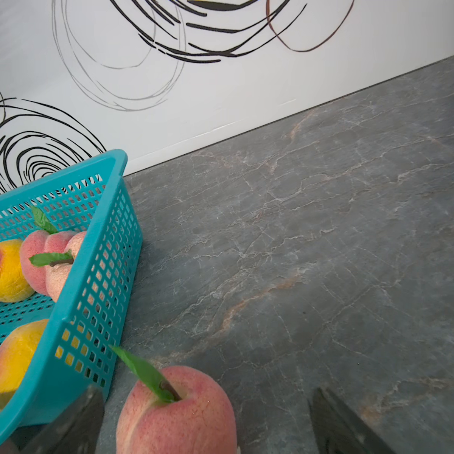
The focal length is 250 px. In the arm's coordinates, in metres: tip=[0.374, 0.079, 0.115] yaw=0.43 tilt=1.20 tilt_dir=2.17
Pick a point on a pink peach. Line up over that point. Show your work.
Pink peach: at (178, 412)
Going straight down, the gripper lands at: (274, 410)
Offset right in the picture ≈ -0.039 m
Offset up in the picture ≈ -0.006 m
Picture right, in the arm's axes = (cos(yaw), sin(yaw)) = (cos(0.43), sin(0.43)) = (0.909, 0.417)
Picture up, in the arm's axes = (-sin(yaw), cos(yaw)) = (-0.417, 0.909)
Move = offset right * picture right + offset up * picture up = -0.039 * (0.909, 0.417) + (-0.006) * (-0.417, 0.909) = (-0.033, -0.022) m
New position = tip + move = (0.374, 0.079) + (-0.033, -0.022) = (0.341, 0.057) m
Distance to move = sqrt((-0.033)^2 + (-0.022)^2) = 0.040 m
Lined up before the move (within 0.02 m)? 0.040 >= 0.02, so no
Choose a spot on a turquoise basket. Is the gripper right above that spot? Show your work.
Turquoise basket: at (20, 195)
Going straight down, the gripper lands at: (274, 410)
Offset right in the picture ≈ -0.285 m
Offset up in the picture ≈ 0.223 m
Picture right, in the arm's axes = (cos(yaw), sin(yaw)) = (cos(0.43), sin(0.43)) = (0.909, 0.417)
Picture up, in the arm's axes = (-sin(yaw), cos(yaw)) = (-0.417, 0.909)
Move = offset right * picture right + offset up * picture up = -0.285 * (0.909, 0.417) + 0.223 * (-0.417, 0.909) = (-0.352, 0.084) m
New position = tip + move = (0.374, 0.079) + (-0.352, 0.084) = (0.022, 0.163) m
Distance to move = sqrt((-0.352)^2 + 0.084^2) = 0.362 m
Lined up (within 0.02 m)? 0.362 >= 0.02, so no
